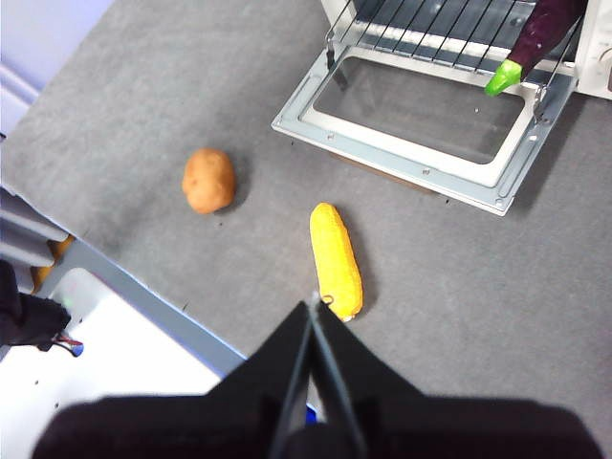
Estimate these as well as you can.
If a divider is placed between the corn cob and the eggplant, on which side of it in the image does the corn cob end up, left or right? Format: JSON
Answer:
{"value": "left"}
Would sliding the eggplant leftward in the image start closing the horizontal gap to the corn cob? Format: JSON
Answer:
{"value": "yes"}
